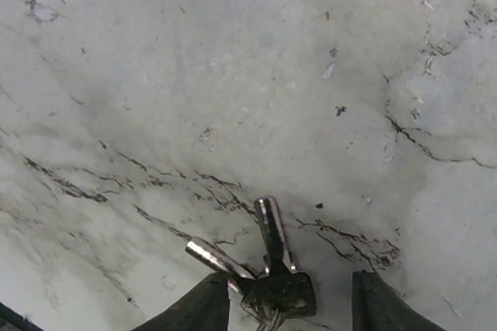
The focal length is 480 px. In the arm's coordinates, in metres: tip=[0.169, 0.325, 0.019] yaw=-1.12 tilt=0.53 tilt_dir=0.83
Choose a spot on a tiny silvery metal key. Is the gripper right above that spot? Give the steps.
Tiny silvery metal key: pixel (268, 279)
Going straight down, the gripper lands at: (294, 278)
Offset right in the image ≈ -0.010 m
Offset up in the image ≈ -0.002 m
Image right, in the arm's axes = (cos(yaw), sin(yaw)) = (cos(-1.12), sin(-1.12)) = (0.436, -0.900)
Image up, in the arm's axes = (-sin(yaw), cos(yaw)) = (0.900, 0.436)
Move = offset right · image right + offset up · image up = -0.010 · (0.436, -0.900) + (-0.002) · (0.900, 0.436) = (-0.006, 0.008) m
New position = tip + move = (0.169, 0.325) + (-0.006, 0.008) = (0.163, 0.333) m
Distance to move = √((-0.006)² + 0.008²) = 0.010 m
Lined up (within 0.02 m)? 0.010 < 0.02, so yes
